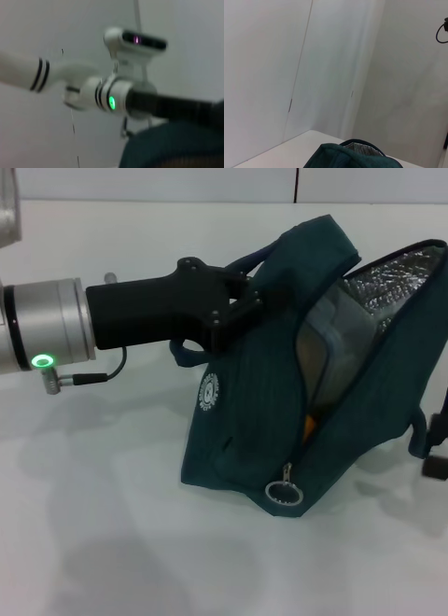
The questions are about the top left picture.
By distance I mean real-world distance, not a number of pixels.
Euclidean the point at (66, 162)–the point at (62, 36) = 1.9 feet.
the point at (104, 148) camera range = 4.9 feet.
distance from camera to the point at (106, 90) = 1.6 feet.
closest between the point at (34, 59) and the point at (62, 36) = The point at (34, 59).
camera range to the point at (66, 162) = 4.9 feet.
